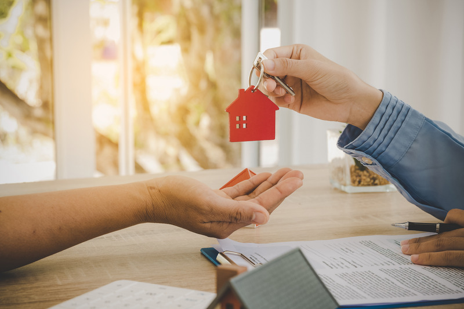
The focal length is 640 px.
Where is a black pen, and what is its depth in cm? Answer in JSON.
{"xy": [427, 226], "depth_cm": 67.8}
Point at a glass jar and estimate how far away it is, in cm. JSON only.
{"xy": [351, 170], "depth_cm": 90.5}
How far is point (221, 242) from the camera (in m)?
0.657
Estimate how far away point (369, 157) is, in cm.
75.9
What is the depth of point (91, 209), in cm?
63.6
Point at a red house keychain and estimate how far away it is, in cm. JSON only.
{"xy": [253, 111], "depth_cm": 72.6}
